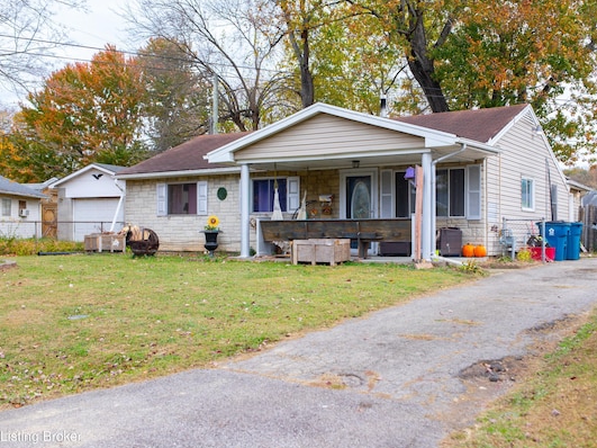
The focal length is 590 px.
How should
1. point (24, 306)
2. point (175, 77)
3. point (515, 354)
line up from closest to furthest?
1. point (515, 354)
2. point (24, 306)
3. point (175, 77)

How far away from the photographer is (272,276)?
11.6m

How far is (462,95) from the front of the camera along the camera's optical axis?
2533cm

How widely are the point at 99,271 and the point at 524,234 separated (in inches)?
461

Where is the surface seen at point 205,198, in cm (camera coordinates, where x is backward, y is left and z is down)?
(-1919, 303, -82)

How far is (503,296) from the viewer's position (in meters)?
9.15

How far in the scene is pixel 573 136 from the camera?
25184 mm

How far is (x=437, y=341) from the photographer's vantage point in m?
6.26

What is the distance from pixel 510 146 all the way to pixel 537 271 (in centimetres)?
482

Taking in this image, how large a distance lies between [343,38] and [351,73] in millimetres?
2024

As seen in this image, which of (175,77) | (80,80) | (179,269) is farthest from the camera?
(80,80)

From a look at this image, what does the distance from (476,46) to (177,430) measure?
2301 cm

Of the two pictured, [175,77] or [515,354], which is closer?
[515,354]

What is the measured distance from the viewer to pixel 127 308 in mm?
8270

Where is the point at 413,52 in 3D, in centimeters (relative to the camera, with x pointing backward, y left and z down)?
(-2646, -521, -779)

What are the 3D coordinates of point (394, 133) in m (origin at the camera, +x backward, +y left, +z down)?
(-13.43, -2.20, -2.08)

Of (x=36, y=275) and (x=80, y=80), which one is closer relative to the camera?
(x=36, y=275)

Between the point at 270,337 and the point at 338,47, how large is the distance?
2565cm

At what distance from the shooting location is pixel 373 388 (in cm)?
475

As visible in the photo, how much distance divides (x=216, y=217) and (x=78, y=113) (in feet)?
82.1

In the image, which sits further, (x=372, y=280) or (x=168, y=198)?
(x=168, y=198)

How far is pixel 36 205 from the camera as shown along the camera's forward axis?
35.0 metres

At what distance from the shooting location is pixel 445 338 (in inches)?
252
